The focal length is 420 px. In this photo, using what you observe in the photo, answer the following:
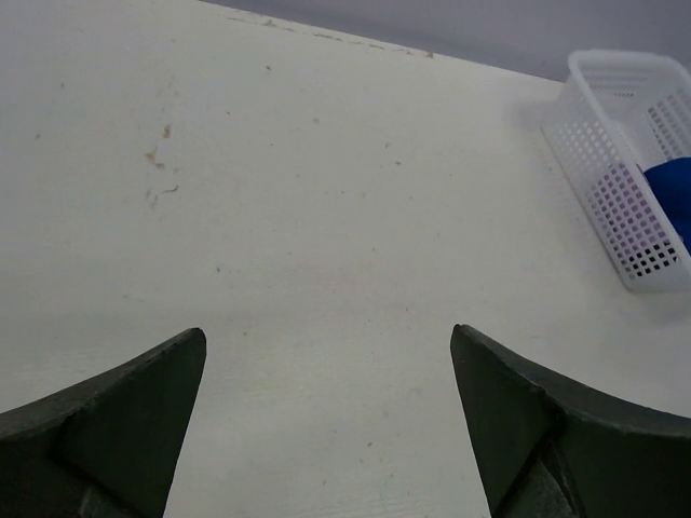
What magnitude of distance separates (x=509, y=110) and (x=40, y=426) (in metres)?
0.669

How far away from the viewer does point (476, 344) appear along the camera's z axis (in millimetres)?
123

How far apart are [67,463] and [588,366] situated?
523mm

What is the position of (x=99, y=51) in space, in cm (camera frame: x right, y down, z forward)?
(-26.1, -21.8, 42.9)

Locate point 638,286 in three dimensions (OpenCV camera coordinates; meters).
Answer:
(0.365, 0.031, 0.531)

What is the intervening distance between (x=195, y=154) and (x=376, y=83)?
0.260 m

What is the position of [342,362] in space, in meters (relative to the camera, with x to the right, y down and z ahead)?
(-0.009, 0.091, 0.383)

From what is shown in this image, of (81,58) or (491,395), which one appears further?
(81,58)

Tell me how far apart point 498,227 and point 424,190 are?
0.103m

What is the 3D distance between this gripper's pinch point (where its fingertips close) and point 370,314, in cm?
26.6

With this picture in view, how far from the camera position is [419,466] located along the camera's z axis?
36.9cm

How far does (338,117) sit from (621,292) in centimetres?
42.7

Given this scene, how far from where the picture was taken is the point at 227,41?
492 mm

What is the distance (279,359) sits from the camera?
0.365 meters

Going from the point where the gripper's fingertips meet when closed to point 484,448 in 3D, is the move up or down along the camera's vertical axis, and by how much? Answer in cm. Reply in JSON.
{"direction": "down", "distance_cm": 2.7}

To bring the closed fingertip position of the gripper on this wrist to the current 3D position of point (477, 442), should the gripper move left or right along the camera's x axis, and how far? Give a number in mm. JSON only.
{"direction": "right", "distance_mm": 44}

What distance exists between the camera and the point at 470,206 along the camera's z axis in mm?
513

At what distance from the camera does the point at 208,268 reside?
1.233 feet

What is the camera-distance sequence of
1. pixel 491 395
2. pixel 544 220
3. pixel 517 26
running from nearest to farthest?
pixel 491 395
pixel 544 220
pixel 517 26

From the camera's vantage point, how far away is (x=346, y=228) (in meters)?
0.441

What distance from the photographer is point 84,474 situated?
7.9 centimetres

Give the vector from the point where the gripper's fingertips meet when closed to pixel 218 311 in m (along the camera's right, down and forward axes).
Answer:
(-0.108, 0.018, 0.215)

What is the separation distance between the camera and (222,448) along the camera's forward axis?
1.061ft

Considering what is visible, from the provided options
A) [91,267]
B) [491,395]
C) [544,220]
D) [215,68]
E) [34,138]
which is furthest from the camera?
[544,220]

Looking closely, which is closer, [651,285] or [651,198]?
[651,198]

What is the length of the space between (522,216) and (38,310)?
1.694ft

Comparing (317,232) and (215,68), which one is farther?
(215,68)
